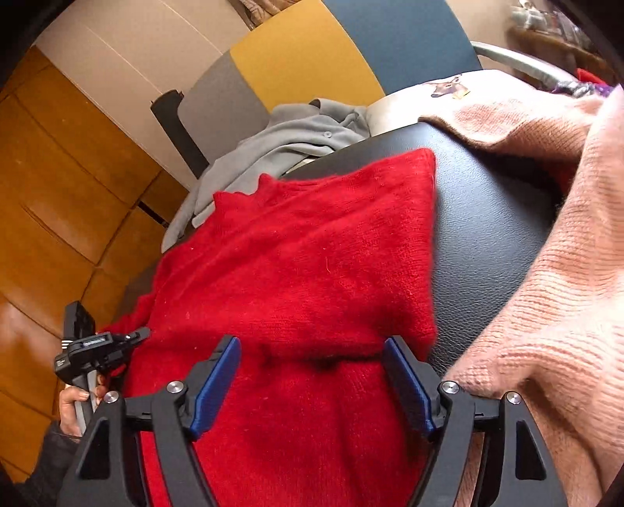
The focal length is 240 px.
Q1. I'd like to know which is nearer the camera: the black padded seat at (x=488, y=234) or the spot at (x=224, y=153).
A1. the black padded seat at (x=488, y=234)

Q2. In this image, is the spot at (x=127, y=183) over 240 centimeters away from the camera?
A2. no

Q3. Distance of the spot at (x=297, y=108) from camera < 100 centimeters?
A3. yes

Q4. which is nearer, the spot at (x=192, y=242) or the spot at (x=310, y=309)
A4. the spot at (x=310, y=309)

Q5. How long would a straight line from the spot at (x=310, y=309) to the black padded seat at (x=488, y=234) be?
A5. 13.4 centimeters

